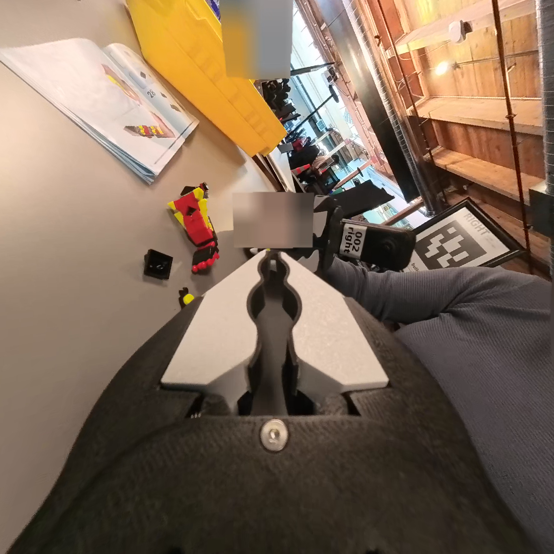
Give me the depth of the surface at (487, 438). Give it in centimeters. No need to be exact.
approx. 23 cm
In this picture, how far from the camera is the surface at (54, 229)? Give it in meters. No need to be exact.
approx. 0.12 m
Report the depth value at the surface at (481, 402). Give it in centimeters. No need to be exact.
approx. 25 cm
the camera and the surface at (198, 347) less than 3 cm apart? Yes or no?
no
